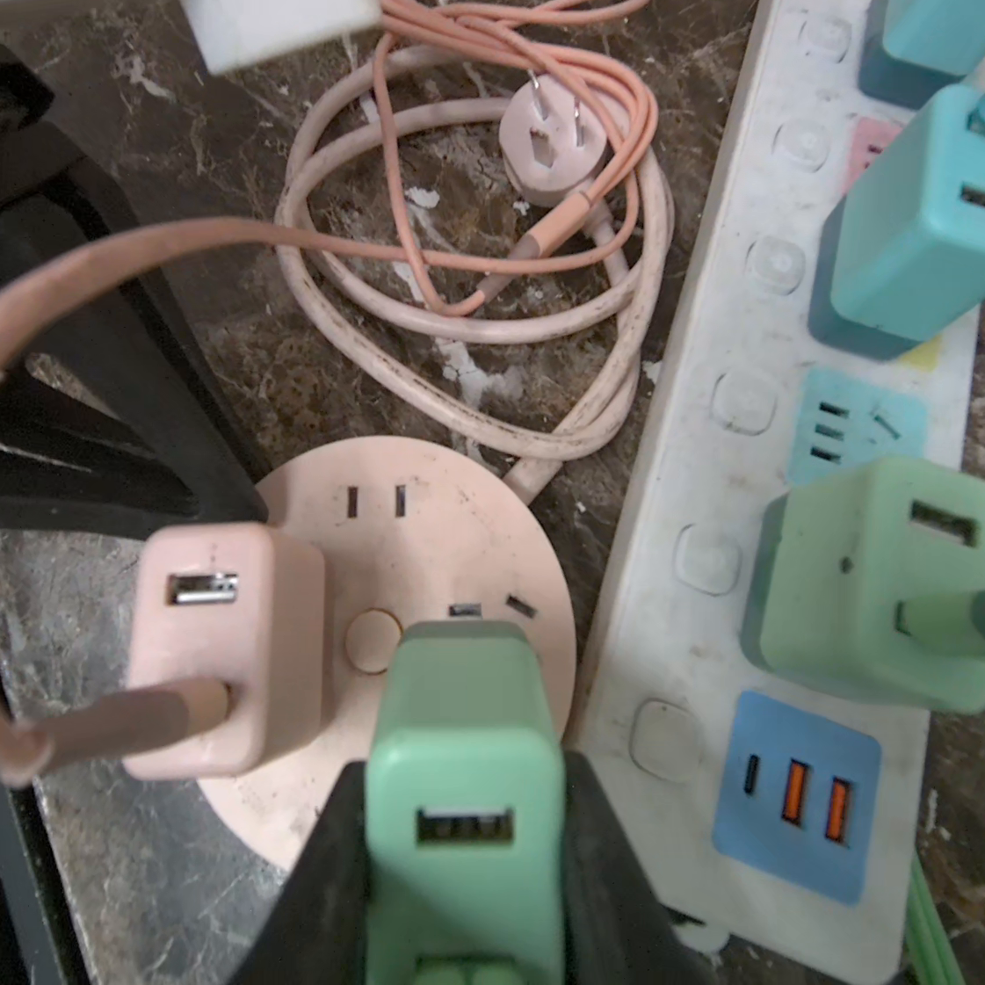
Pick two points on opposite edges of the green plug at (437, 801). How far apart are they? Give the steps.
Real span ≈ 2.6 cm
Edge pixels: (364, 801), (566, 801)
Span in pixels = 566 − 364 = 202 px
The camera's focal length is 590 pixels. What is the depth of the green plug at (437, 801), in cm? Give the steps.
Distance = focal length × real span ÷ span in pixels = 590 × 2.6 ÷ 202 = 7.6 cm
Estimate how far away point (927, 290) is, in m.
0.134
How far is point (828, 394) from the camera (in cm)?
16.1
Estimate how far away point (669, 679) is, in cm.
14.2
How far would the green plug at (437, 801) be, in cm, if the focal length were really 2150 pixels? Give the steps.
Distance = focal length × real span ÷ span in pixels = 2150 × 2.6 ÷ 202 = 27.7 cm
